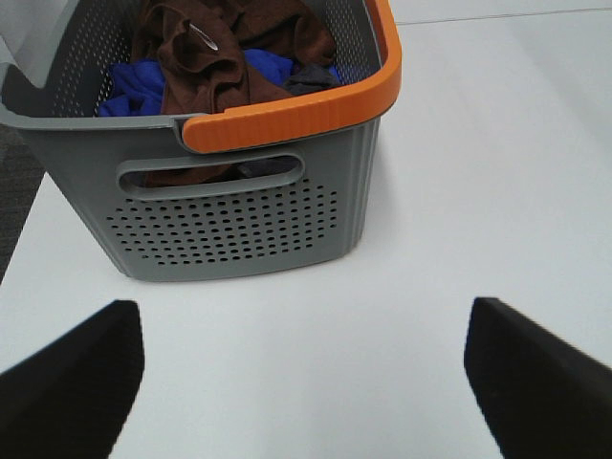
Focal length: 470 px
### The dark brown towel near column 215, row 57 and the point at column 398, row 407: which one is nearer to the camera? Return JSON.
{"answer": "point at column 398, row 407"}

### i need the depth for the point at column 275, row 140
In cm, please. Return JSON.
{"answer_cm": 28.3}

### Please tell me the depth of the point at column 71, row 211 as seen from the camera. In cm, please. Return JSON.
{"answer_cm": 48.3}

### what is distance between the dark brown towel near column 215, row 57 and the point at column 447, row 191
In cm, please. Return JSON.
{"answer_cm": 26.3}

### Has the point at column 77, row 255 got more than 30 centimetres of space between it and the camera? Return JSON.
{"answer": true}

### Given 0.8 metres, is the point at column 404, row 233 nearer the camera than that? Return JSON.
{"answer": true}

